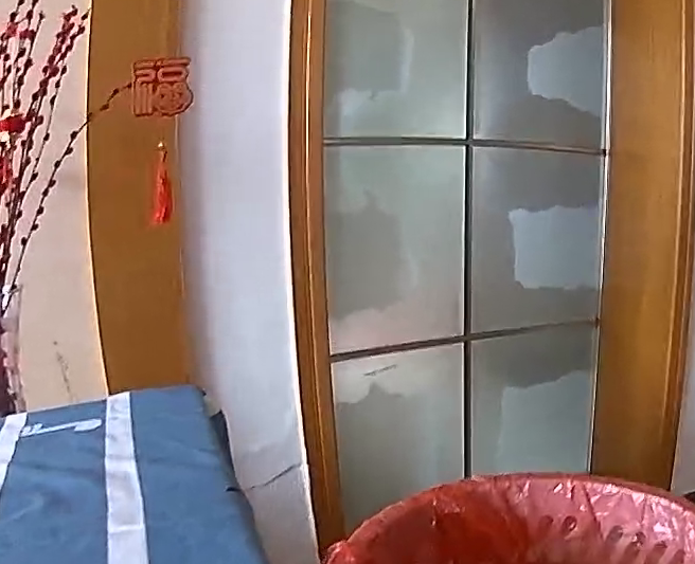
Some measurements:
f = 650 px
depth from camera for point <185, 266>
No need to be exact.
approx. 4 ft
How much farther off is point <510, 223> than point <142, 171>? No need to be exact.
approx. 2 ft
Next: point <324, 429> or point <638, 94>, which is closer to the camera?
point <324, 429>
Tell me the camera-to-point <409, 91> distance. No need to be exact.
approx. 5 ft
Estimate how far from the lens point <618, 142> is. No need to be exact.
approx. 6 ft
